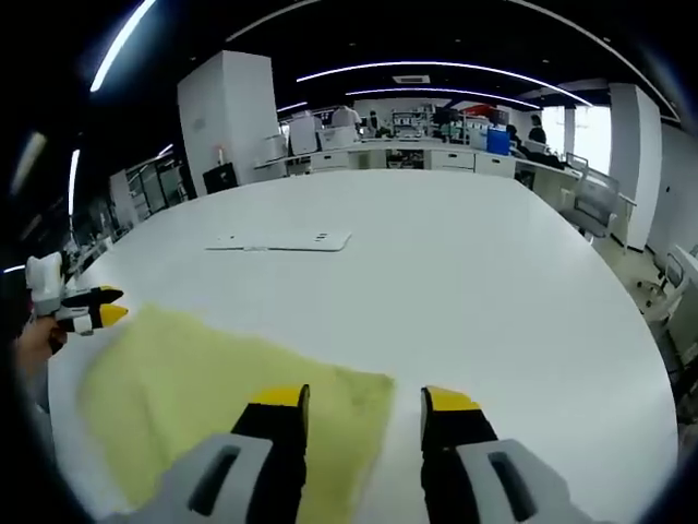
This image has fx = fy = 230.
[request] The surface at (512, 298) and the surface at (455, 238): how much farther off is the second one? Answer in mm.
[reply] approx. 107 millimeters
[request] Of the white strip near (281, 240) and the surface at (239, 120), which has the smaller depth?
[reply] the white strip near (281, 240)
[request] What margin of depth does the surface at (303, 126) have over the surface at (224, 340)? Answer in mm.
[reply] approx. 1680 millimeters
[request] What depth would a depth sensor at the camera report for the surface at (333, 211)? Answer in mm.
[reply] approx. 436 millimeters
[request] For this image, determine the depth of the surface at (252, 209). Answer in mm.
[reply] approx. 543 millimeters
